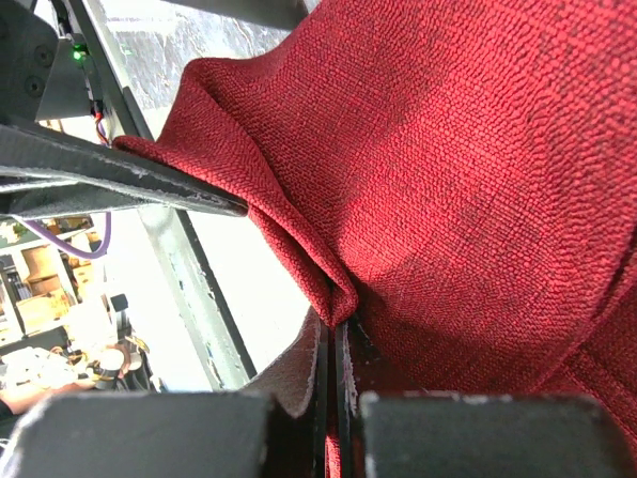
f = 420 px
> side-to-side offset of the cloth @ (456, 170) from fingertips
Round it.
1 inch right
